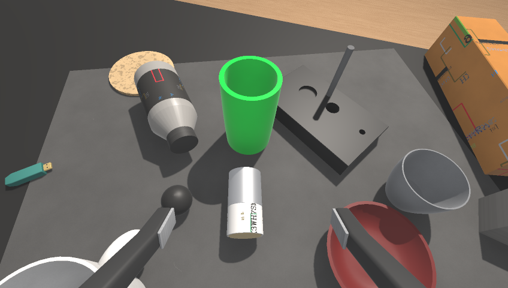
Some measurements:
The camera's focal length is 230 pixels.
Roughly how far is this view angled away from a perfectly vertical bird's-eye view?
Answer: about 31°
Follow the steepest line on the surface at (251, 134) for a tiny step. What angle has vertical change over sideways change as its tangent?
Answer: about 89°
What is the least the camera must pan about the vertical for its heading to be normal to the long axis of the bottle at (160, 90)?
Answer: about 62°
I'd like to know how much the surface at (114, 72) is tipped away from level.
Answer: about 0°
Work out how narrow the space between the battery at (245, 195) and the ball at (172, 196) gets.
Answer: about 35 millimeters
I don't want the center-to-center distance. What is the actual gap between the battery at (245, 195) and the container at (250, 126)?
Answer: about 29 millimeters
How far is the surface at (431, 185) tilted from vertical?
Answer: about 17°
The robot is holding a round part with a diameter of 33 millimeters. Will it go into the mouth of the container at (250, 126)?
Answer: yes
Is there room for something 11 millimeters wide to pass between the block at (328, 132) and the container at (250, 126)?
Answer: yes
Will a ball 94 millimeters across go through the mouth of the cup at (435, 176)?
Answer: no
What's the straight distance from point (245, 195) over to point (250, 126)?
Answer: about 64 millimeters
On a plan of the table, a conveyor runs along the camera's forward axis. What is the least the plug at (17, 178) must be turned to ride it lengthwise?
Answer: about 55°
